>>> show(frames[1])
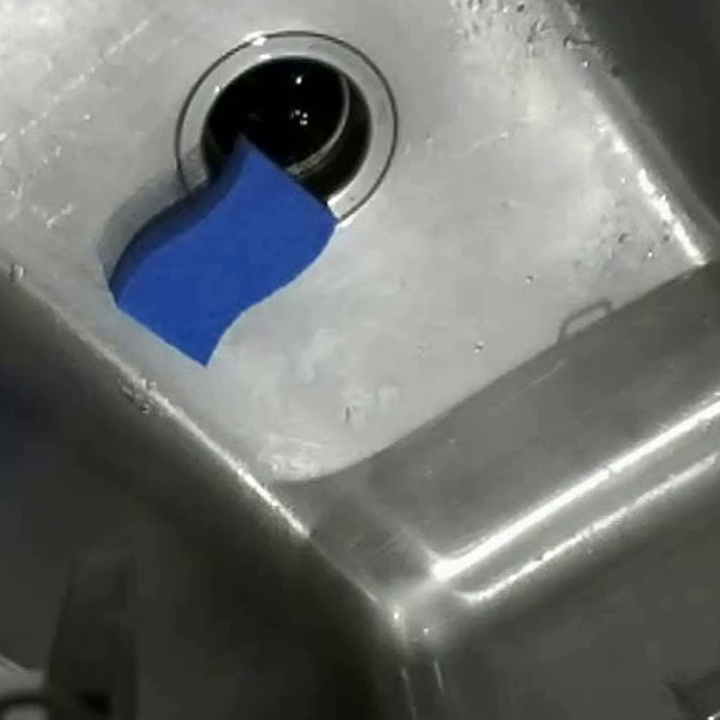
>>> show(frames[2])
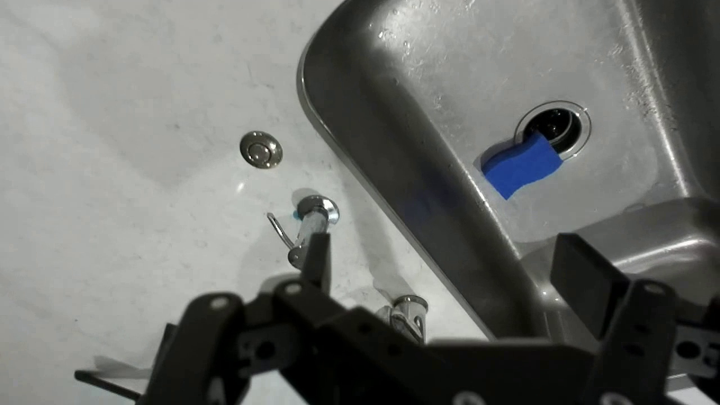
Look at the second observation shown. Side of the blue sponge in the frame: right.
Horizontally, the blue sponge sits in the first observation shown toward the left.
